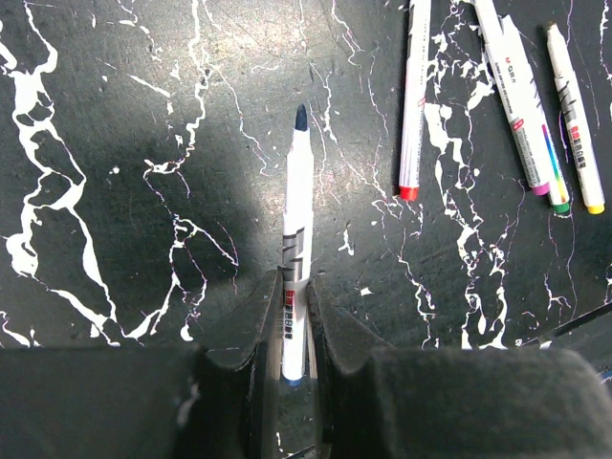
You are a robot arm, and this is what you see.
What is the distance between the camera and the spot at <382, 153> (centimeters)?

Approx. 20.5 centimeters.

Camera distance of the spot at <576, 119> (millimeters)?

Approx. 224 millimeters.

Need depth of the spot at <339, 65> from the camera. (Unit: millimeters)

Approx. 185 millimeters.

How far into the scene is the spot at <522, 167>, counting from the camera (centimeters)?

Approx. 23.4 centimeters.

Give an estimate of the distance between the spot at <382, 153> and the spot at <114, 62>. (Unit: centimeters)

Approx. 13.6 centimeters.

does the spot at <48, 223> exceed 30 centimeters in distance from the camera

No.

